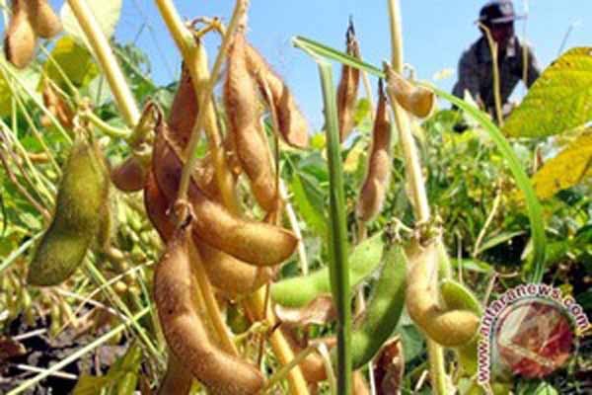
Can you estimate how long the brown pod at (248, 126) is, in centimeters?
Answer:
4.8
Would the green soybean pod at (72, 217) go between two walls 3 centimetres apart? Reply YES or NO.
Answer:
YES.
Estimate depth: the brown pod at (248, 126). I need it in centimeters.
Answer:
39.6
